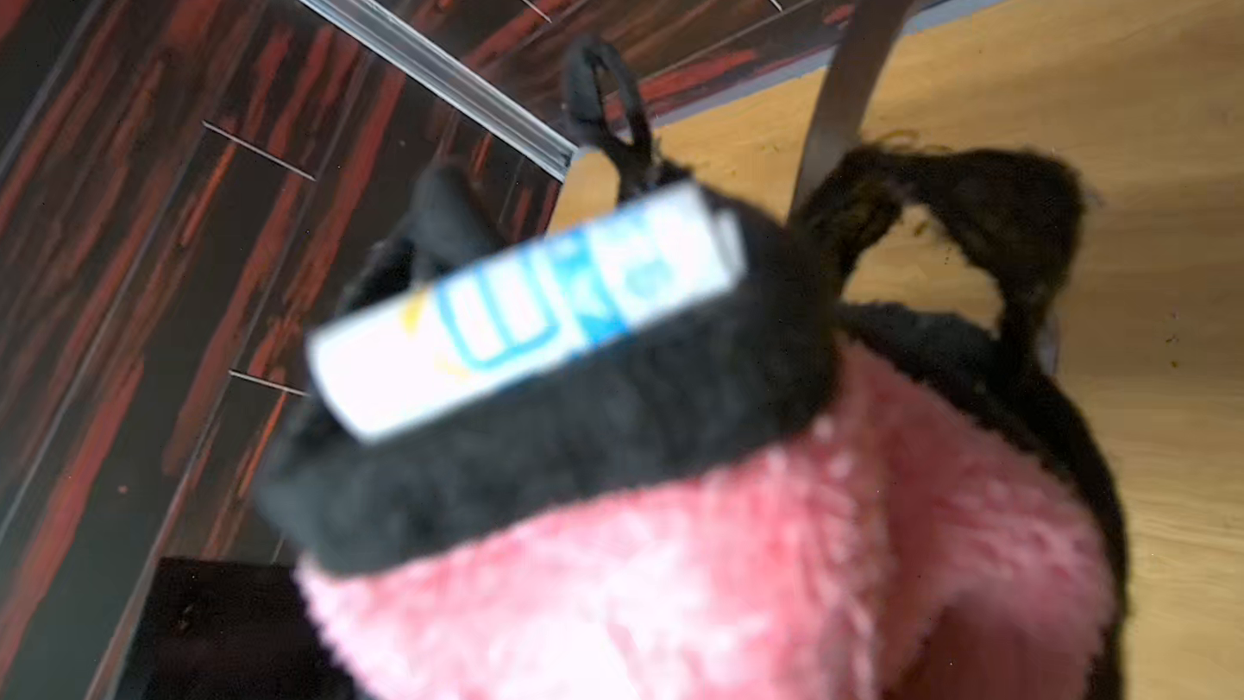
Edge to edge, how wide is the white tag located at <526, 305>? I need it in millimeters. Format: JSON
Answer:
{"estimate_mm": 10}
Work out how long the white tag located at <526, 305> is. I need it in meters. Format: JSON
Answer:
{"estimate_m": 0.039}
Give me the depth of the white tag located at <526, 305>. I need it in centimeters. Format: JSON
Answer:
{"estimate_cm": 4.9}
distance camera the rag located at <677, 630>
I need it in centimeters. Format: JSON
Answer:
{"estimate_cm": 4.5}
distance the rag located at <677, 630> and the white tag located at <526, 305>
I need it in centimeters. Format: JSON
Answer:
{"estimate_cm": 2.7}
